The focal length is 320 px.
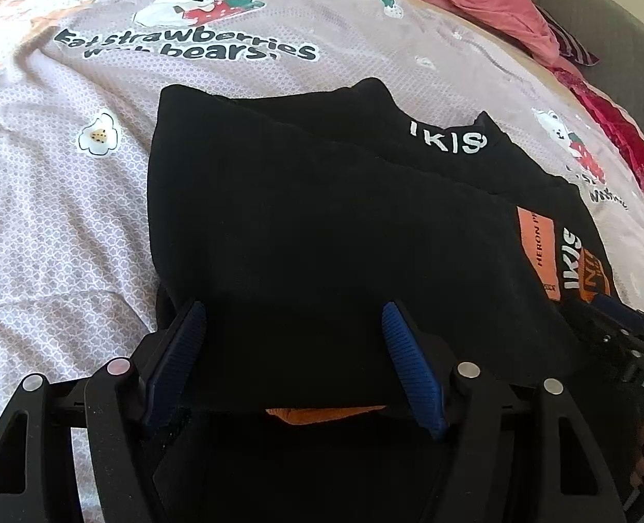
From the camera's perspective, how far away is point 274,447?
0.100 meters

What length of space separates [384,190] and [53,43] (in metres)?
0.339

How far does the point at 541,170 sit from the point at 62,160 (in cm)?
40.3

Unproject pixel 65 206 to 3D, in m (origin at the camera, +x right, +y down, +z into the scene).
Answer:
(-0.126, -0.024, 0.118)

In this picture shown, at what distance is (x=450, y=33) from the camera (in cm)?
43.8

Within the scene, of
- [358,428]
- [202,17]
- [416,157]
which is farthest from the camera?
[202,17]

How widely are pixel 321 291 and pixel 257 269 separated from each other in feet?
0.088

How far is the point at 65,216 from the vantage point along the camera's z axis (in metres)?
0.116

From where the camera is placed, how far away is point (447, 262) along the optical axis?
15.7 cm

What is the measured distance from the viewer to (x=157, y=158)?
0.130 m

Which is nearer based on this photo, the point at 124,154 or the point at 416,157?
the point at 124,154

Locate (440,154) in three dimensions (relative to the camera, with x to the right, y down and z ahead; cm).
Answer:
(9.2, -7.9, 22.1)

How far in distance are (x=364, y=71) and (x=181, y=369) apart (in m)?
0.281

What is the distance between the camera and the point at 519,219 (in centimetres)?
20.4

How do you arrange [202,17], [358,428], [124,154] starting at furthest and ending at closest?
[202,17] → [124,154] → [358,428]

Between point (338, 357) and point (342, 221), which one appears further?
point (342, 221)

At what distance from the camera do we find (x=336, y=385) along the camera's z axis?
4.19 inches

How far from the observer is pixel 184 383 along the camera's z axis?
0.087 metres

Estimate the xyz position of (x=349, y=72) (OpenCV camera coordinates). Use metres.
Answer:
(0.028, -0.167, 0.247)

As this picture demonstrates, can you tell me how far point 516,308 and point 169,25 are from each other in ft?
1.208

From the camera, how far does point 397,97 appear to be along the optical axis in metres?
0.249

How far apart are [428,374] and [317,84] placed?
0.226 m

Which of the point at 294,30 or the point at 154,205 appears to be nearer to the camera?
the point at 154,205
